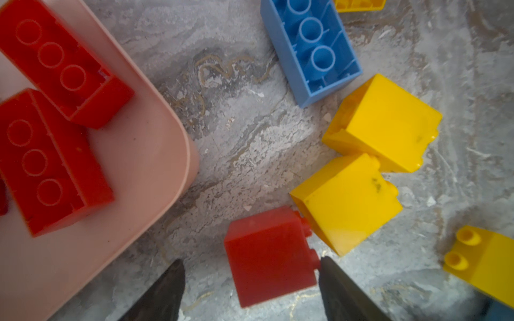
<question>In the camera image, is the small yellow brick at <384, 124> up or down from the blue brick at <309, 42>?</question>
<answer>down</answer>
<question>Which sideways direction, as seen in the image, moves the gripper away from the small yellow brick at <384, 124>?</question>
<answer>left</answer>
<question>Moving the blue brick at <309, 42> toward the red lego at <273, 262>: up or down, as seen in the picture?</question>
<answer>down</answer>
